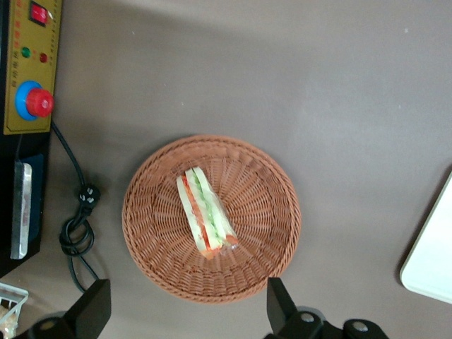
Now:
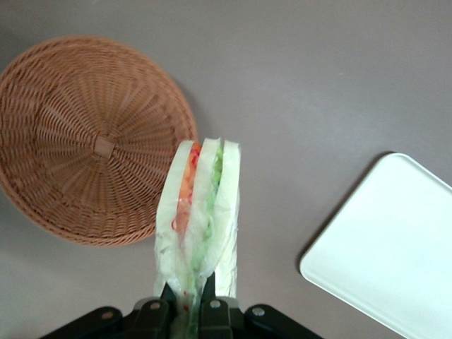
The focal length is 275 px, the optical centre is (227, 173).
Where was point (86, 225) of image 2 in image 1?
[211, 286]
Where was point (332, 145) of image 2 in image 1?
[407, 167]
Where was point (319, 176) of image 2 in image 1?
[400, 196]
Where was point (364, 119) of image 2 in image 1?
[430, 138]
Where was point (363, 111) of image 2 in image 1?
[428, 132]
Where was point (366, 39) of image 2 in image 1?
[417, 71]
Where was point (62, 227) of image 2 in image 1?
[194, 293]
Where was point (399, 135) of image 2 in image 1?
out of view
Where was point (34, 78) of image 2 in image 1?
[151, 177]
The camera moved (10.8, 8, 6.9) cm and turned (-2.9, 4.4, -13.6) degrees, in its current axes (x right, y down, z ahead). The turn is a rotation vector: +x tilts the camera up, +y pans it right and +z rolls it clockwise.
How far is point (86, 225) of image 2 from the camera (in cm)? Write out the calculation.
Same point in image 1: (211, 286)
Lens distortion: small
Corrected for the turn = (211, 286) rotated by (2.9, -4.4, 13.6) degrees = (166, 262)
Disparity in x = 166 − 86 = 80 px
Pixels from centre = 166 − 227 = -61 px
Depth = (focal length × move right − pixels from centre × move ahead) ÷ disparity = (275 × 10.8 − (-61) × 6.9) ÷ 80 = (2970 − (-420.9)) ÷ 80 = 3390.9 ÷ 80 = 42.4 cm
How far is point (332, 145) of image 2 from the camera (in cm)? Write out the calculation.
Same point in image 1: (407, 167)
Lens distortion: small
Corrected for the turn = (407, 167) rotated by (2.9, -4.4, 13.6) degrees = (376, 192)
Disparity in y = 192 − 145 = 47 px
Pixels from centre = 192 − 173 = 19 px
Depth = (focal length × move down − pixels from centre × move ahead) ÷ disparity = (275 × 8 − 19 × 6.9) ÷ 47 = (2200 − 131.1) ÷ 47 = 2068.9 ÷ 47 = 44.0 cm
